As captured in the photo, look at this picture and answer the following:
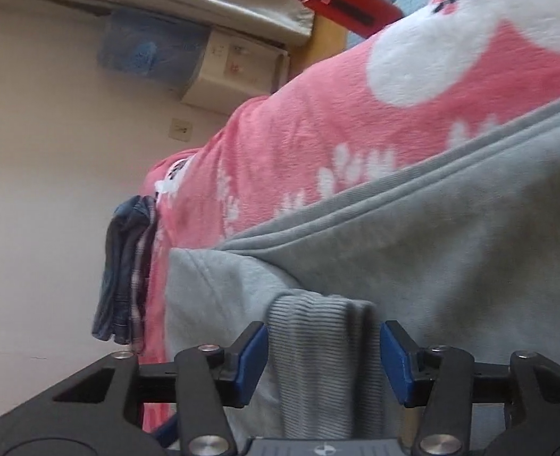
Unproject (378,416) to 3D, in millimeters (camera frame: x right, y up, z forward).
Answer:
(41, -82, 156)

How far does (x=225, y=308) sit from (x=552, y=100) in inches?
8.21

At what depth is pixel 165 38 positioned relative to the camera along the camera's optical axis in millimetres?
1330

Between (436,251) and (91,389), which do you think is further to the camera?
(436,251)

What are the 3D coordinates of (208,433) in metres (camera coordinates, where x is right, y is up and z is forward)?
(-0.013, -0.036, 0.063)

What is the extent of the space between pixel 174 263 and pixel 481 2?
10.93 inches

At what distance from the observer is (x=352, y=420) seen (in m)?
0.156

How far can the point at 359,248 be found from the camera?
0.173 meters

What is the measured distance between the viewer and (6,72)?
3.952 feet

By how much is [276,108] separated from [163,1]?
47.30 inches

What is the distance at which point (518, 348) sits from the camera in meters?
0.102

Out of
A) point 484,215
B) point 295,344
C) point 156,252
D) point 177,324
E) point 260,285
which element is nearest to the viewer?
point 484,215

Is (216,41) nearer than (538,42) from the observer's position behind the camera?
No

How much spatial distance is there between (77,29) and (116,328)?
131.9 cm

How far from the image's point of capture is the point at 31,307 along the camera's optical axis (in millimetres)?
1270

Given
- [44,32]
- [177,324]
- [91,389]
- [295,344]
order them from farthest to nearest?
[44,32]
[177,324]
[295,344]
[91,389]

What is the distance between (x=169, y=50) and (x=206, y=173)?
1.141 metres

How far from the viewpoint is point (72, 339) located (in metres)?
1.344

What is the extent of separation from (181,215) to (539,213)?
47.4 cm

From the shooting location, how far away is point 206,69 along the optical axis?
54.91 inches

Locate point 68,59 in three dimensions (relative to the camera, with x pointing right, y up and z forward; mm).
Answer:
(-859, 663, 1330)

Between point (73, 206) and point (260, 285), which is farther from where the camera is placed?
point (73, 206)

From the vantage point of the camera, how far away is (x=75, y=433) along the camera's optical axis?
58 mm
